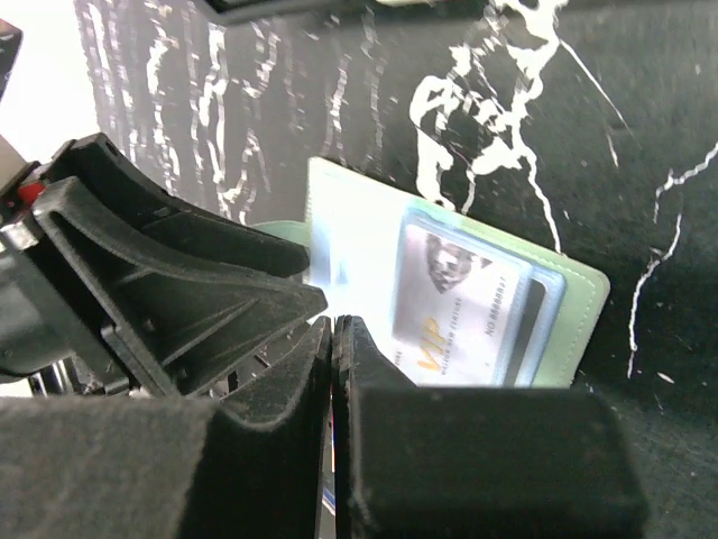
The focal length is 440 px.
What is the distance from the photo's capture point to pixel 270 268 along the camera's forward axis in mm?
245

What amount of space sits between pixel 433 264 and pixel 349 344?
8.1cm

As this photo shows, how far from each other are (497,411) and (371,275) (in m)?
0.182

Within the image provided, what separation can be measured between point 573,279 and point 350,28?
0.145 meters

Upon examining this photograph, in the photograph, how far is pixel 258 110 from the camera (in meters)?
0.272

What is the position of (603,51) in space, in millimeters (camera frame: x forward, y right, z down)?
(126, 70, -64)

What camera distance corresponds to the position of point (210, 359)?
7.91 inches

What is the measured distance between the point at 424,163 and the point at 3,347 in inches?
7.20

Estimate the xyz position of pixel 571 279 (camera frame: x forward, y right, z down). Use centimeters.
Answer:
(14.5, 7.0, 0.2)

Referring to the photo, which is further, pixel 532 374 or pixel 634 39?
pixel 532 374

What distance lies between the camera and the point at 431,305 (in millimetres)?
188

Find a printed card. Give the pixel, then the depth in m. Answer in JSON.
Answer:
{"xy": [460, 299], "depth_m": 0.175}

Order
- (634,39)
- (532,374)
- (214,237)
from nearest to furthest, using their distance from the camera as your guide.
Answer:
(634,39), (532,374), (214,237)

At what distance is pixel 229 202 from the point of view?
0.333 meters

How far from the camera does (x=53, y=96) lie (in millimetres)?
563

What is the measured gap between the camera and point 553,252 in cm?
15.2

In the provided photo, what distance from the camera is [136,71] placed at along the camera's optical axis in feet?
1.366

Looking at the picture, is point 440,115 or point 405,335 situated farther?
point 405,335
